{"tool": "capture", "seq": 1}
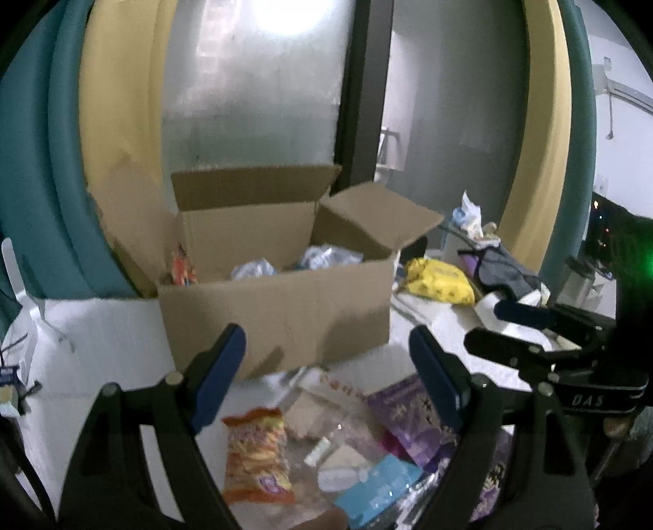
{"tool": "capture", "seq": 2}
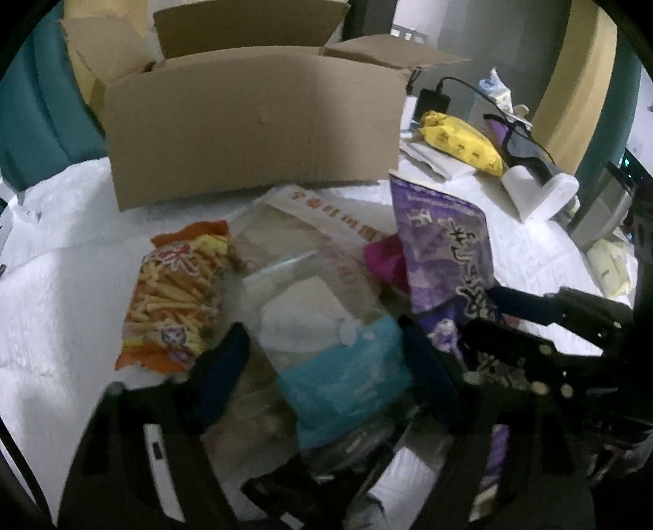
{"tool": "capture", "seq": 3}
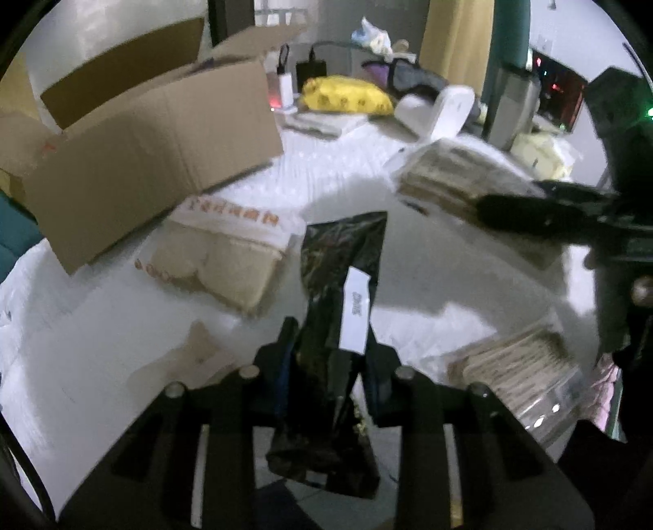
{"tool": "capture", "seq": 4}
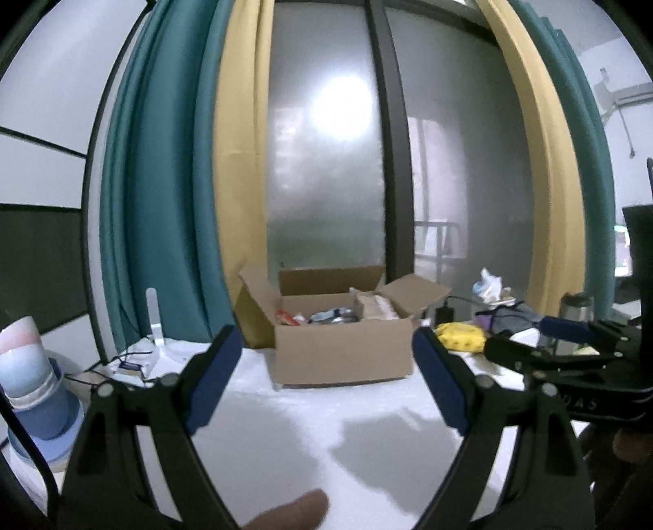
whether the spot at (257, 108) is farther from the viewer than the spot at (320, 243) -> No.
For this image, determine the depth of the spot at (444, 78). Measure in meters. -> 0.690 m.
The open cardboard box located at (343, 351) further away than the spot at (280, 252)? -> No.
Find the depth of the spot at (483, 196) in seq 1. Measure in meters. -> 0.797 m.
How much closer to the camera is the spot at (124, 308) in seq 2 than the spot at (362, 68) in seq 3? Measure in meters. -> 0.191 m.
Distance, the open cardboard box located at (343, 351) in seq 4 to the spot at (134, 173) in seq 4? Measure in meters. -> 0.653 m.
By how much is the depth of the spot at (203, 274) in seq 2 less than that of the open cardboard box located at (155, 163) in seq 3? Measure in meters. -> 0.039 m.
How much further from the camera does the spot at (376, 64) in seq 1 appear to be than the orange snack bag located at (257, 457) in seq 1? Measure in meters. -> 0.225 m.
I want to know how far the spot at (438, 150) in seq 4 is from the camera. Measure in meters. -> 0.720 m.
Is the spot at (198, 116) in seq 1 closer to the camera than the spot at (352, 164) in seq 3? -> No.
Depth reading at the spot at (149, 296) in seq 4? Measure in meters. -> 0.489 m.
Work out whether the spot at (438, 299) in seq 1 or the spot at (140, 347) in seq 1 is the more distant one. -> The spot at (438, 299) in seq 1.
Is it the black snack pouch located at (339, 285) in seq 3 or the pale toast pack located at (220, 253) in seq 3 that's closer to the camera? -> The black snack pouch.
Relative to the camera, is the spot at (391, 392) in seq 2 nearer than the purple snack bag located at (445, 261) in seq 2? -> Yes.
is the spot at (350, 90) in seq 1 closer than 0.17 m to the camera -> No.
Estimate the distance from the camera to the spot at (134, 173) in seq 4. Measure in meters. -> 0.471 m.
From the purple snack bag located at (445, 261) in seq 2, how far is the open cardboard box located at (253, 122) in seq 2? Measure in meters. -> 0.166 m.
